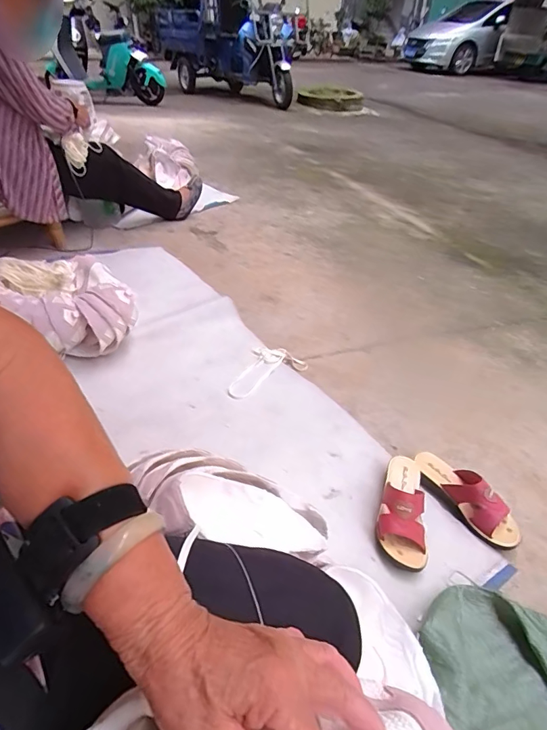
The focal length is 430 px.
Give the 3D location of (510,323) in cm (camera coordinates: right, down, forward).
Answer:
(78.4, -13.8, 141.9)

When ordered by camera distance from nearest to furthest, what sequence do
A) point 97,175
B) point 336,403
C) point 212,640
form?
1. point 212,640
2. point 336,403
3. point 97,175

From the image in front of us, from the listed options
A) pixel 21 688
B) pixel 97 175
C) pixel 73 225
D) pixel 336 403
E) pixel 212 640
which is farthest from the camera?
pixel 73 225

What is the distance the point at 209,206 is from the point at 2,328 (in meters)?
2.044

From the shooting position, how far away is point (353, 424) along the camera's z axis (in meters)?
1.001

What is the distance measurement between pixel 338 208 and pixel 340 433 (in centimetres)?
168.3

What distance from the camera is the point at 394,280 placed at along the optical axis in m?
1.664

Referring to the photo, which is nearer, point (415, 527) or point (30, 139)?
point (415, 527)

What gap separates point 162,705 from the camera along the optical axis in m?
0.204

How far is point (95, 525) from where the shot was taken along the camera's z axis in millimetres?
238

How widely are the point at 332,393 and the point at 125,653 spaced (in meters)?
0.909

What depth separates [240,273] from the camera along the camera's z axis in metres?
1.592

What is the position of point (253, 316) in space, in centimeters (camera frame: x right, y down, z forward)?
(-6.2, -15.0, 132.7)

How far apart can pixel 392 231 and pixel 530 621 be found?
1774 millimetres

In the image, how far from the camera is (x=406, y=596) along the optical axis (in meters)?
0.706

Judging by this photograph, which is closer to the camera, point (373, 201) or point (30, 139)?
point (30, 139)

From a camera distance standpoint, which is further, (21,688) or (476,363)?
(476,363)

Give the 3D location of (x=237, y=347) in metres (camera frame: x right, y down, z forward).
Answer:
(-0.100, -0.051, 1.210)

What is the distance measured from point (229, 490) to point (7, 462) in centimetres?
35.4

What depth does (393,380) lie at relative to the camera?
118.3 centimetres

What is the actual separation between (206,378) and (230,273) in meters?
0.599

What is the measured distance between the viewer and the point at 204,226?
6.240 feet

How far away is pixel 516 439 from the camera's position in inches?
39.82
